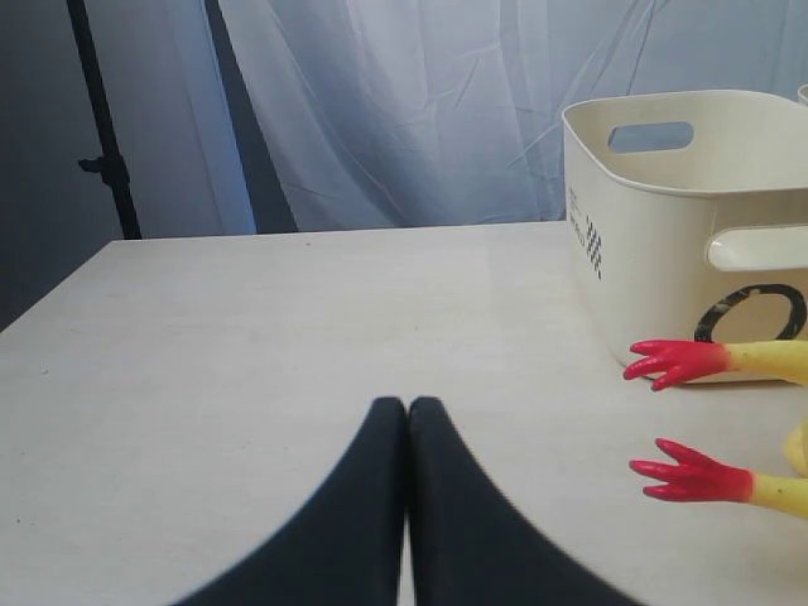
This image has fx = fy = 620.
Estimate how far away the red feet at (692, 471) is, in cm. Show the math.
True size ≈ 2.0 cm
Edges: (683, 501), (699, 453)
Size in the image = √((699 − 683)² + (501 − 453)²) = 51 px
Distance from the camera = focal length × true size ÷ size in the image = 620 × 2.0 ÷ 51 = 24.3 cm
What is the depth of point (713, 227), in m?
0.34
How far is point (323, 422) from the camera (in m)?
0.42
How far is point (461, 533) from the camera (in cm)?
7.2
